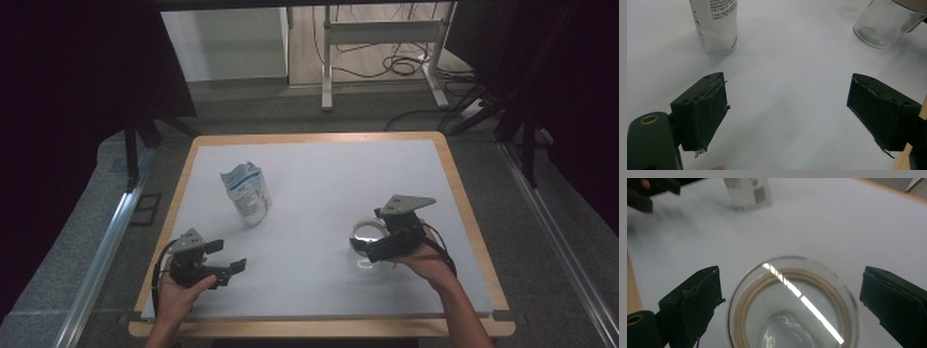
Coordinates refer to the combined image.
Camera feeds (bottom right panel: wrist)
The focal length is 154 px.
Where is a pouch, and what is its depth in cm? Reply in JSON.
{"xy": [748, 189], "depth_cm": 29.3}
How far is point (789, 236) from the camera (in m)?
0.276
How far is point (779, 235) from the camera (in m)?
0.279
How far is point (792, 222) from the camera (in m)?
0.298
